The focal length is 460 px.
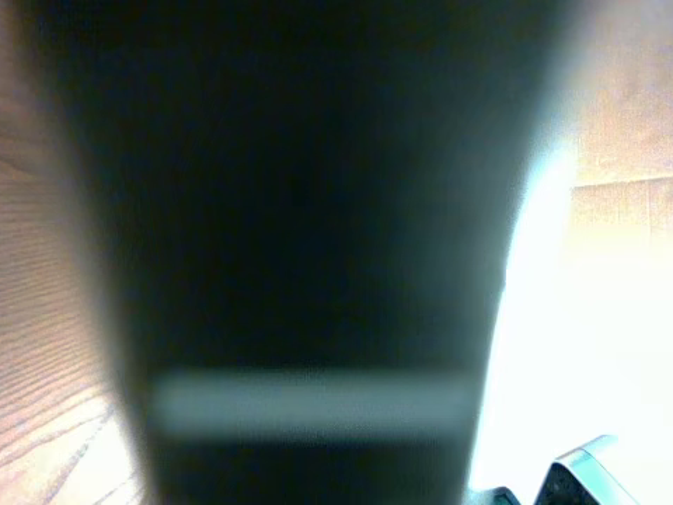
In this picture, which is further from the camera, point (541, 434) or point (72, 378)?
point (541, 434)

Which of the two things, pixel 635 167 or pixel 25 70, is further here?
pixel 635 167

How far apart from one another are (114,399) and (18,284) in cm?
13.0

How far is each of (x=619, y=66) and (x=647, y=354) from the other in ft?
1.746

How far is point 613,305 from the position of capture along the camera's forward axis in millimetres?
861

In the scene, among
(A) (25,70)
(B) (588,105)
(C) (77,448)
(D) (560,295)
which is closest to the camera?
(A) (25,70)

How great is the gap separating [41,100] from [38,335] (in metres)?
0.163

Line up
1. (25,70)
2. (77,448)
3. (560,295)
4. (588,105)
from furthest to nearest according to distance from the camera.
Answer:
(560,295) → (588,105) → (77,448) → (25,70)

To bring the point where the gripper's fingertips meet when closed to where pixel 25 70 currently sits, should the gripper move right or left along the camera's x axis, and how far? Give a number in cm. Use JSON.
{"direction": "left", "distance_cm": 20.8}

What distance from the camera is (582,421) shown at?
0.912 metres

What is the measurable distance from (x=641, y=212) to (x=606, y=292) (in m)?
0.158

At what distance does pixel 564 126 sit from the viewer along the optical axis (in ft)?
2.727

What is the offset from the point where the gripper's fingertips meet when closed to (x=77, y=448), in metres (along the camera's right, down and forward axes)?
(-0.185, 0.108, 0.228)

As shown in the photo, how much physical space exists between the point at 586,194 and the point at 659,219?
0.134 m

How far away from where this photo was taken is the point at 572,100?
822 mm

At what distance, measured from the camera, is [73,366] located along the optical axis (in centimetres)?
32.5

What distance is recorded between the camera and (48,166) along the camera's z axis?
1.039 ft

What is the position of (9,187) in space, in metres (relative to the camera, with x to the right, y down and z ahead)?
(-0.208, -0.041, 0.283)

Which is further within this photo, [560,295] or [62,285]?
[560,295]

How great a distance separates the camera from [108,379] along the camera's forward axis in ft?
1.180

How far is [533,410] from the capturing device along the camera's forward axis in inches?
36.29

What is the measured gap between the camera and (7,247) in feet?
0.916

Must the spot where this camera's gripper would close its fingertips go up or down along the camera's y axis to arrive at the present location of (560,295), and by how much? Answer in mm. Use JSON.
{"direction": "down", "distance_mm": 48}

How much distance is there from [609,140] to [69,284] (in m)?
0.876

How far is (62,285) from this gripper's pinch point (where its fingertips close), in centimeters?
29.9

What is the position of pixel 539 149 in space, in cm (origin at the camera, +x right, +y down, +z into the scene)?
(37.4, -19.0, 84.3)

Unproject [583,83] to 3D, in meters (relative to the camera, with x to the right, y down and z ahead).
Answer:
(0.442, -0.302, 0.815)
